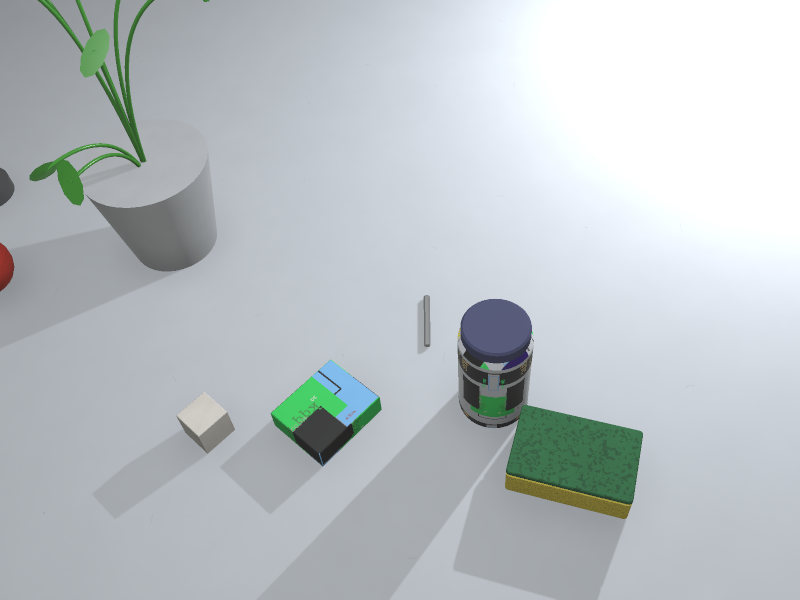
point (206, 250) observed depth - 963 mm.
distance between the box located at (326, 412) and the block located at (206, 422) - 115 mm.
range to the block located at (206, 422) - 787 mm.
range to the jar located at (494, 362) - 710 mm.
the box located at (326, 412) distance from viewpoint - 796 mm.
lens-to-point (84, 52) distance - 744 mm.
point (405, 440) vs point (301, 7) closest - Point (405, 440).
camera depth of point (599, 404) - 810 mm.
